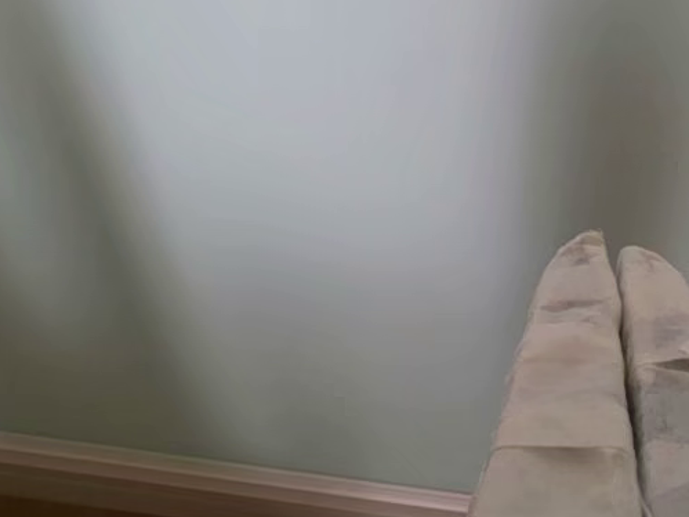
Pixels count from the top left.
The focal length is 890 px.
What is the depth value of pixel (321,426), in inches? 28.7 inches
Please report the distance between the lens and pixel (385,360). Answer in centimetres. 65.3 centimetres
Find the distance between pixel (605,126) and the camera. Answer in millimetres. 476 millimetres
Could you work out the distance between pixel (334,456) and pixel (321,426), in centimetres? 4.1 centimetres
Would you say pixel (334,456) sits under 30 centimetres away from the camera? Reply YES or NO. NO
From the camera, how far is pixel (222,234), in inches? 23.9 inches
